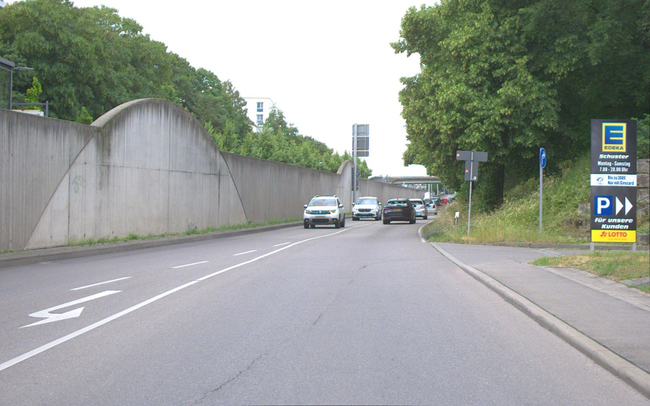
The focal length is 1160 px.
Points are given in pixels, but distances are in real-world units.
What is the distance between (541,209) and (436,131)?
21.5ft

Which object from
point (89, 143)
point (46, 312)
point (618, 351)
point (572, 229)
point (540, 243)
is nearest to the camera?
point (618, 351)

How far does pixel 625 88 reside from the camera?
42.4m

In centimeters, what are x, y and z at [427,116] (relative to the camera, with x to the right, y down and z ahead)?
(399, -311, 4432)

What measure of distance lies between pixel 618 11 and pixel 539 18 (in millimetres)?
3381

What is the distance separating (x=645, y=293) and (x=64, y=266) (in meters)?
12.7

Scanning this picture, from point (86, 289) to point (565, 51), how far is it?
28.1 meters

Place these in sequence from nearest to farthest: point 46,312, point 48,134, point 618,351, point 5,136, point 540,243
point 618,351, point 46,312, point 5,136, point 48,134, point 540,243

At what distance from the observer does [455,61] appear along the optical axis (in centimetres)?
4617

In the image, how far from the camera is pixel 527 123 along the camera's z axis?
41218mm

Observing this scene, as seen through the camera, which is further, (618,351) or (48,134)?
(48,134)

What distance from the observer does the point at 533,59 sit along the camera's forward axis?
40.9 meters

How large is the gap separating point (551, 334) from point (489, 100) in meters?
29.8

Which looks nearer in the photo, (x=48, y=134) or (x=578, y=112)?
(x=48, y=134)

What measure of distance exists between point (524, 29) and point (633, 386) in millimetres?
35208

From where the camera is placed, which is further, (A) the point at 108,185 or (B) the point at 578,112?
(B) the point at 578,112

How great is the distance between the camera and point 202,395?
343 inches

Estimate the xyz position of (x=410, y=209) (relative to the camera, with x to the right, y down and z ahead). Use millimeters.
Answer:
(4958, 626, 65788)

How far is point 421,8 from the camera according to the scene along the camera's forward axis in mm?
44245

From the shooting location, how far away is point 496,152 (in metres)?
37.3

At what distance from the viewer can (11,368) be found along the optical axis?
9.98 metres

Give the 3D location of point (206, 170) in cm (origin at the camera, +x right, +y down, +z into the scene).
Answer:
(-449, -111, 4458)

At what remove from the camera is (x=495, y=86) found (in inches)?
1664
